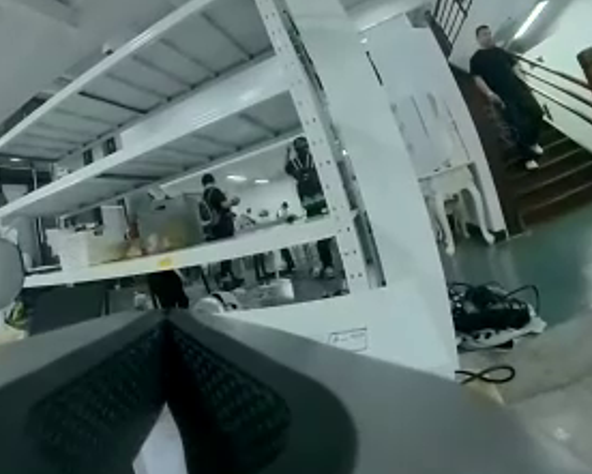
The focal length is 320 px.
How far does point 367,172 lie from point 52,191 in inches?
52.80

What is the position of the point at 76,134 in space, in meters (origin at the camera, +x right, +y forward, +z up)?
(-1.247, 1.494, 0.564)

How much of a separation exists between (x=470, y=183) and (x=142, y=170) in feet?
8.911

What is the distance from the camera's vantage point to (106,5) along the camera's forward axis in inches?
58.77

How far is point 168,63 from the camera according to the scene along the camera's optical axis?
1.158 meters

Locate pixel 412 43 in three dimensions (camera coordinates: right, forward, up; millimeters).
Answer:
(1205, 2787, 1703)

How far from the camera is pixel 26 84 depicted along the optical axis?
1.808m

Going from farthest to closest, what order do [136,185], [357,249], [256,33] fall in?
1. [136,185]
2. [256,33]
3. [357,249]

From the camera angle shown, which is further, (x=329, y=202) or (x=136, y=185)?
(x=136, y=185)

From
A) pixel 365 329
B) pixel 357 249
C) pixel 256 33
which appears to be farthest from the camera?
pixel 256 33

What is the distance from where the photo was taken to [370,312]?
1.559ft

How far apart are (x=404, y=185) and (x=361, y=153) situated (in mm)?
189

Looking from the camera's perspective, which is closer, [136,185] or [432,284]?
[432,284]

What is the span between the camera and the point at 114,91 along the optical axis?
1.201 meters

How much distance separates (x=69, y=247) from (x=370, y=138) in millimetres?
1633

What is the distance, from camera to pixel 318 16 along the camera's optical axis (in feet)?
3.816

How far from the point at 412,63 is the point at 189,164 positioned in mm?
2463

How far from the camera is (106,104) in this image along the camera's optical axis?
4.228 feet

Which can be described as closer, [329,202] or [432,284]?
[329,202]

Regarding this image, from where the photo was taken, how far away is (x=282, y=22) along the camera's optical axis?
2.658 ft

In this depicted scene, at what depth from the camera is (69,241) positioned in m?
1.537

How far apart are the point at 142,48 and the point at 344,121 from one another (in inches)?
32.22

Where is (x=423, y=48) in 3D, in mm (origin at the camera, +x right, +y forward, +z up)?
(1291, 2768, 1641)
